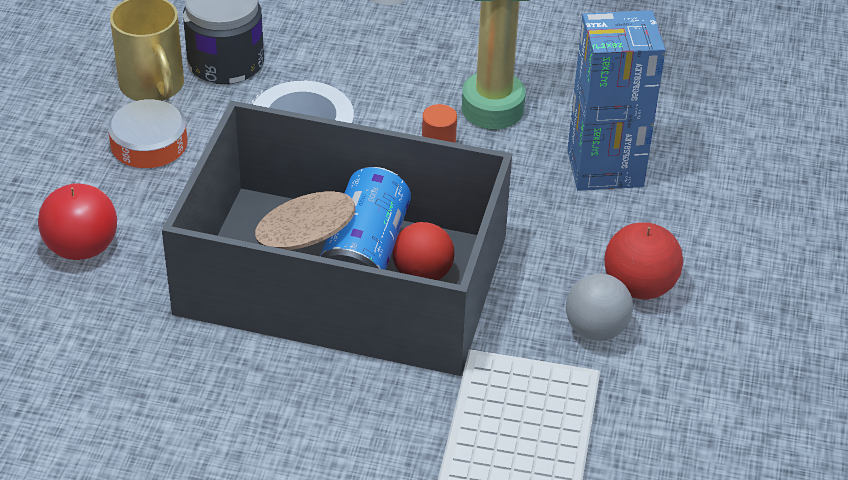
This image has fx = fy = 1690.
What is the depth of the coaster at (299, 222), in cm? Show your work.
Physical span ≈ 10.3 cm
Endpoints: (256, 237), (354, 204)
Span in pixels = √((354 - 256)² + (237 - 204)²) = 103 px
Distance = focal length × physical span / span in pixels = 1690 × 10.3 / 103 = 169.0 cm
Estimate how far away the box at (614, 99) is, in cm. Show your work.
Physical span ≈ 9.3 cm
Endpoints: (573, 95), (656, 105)
Span in pixels = √((656 - 573)² + (105 - 95)²) = 84 px
Distance = focal length × physical span / span in pixels = 1690 × 9.3 / 84 = 187.1 cm
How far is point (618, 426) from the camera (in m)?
1.611
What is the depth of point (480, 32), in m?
1.846
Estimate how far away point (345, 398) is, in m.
1.628
